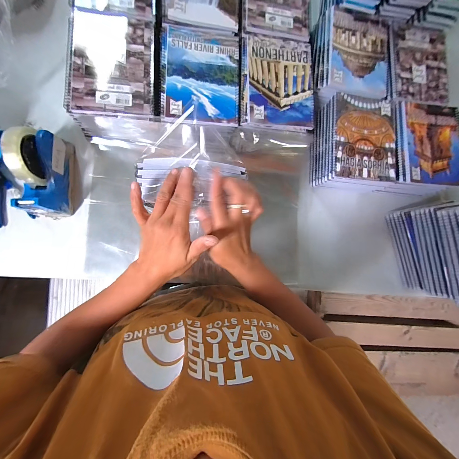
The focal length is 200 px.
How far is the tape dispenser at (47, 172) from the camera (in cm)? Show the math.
Edge pixels: (33, 128), (33, 218)
Real span ≈ 17.0 cm
Apparent span = 218 - 128 = 90 px
Depth = focal length × real span / apparent span = 200 × 17.0 / 90 = 37.8 cm
